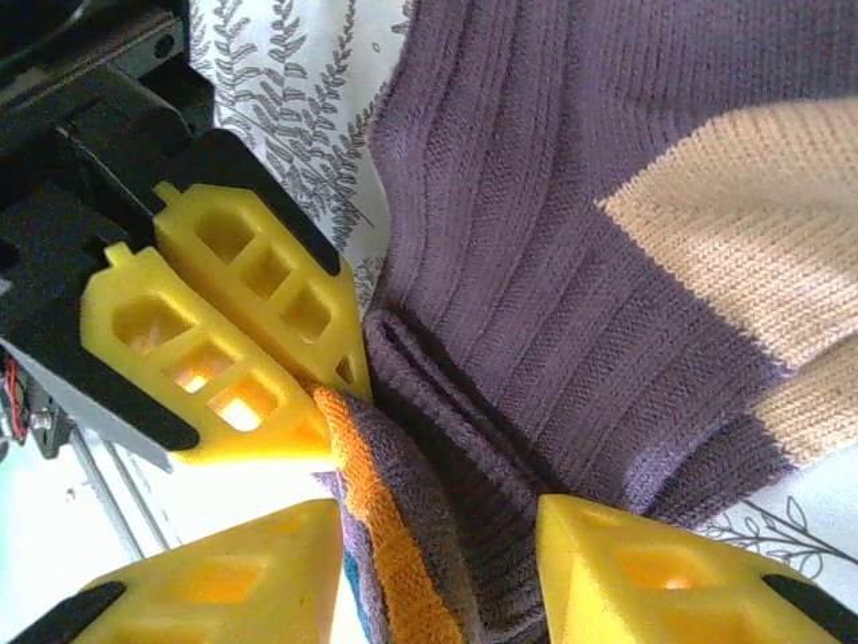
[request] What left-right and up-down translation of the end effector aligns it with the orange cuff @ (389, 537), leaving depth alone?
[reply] left 0.009 meters / down 0.004 meters
